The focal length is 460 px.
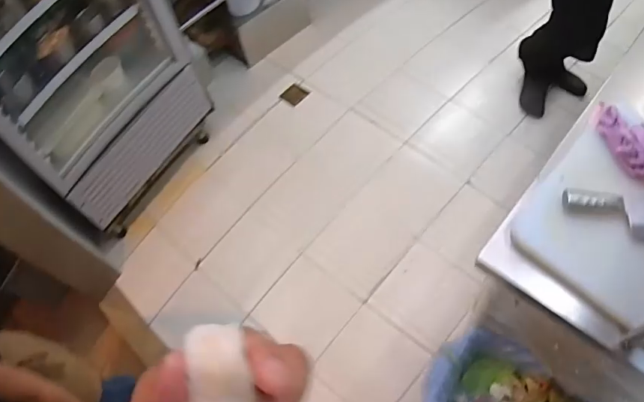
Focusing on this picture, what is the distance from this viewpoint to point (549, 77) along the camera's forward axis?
1.739m

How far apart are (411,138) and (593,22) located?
835mm

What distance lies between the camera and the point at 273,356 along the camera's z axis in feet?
0.676

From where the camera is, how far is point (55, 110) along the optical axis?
4.617 ft

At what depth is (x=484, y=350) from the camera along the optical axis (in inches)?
40.20

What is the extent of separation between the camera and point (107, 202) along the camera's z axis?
1.608 meters

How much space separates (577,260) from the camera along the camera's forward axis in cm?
61.8

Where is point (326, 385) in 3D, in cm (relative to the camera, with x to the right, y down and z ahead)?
(-0.5, 57.7, 138.5)

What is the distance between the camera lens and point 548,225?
65.6 cm

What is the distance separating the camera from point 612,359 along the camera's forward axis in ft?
2.018

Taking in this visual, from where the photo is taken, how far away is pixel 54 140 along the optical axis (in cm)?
138.8

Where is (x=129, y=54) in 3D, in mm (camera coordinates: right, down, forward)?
(-727, -531, 1515)

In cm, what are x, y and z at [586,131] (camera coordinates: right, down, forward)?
(46.7, -14.0, 72.9)
